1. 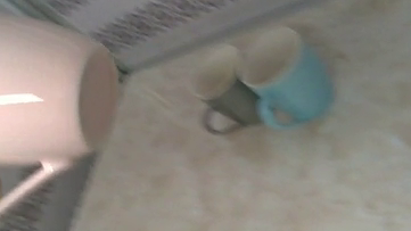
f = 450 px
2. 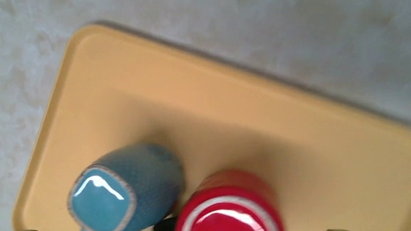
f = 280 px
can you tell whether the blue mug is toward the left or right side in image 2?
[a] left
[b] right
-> a
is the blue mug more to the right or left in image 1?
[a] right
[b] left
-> a
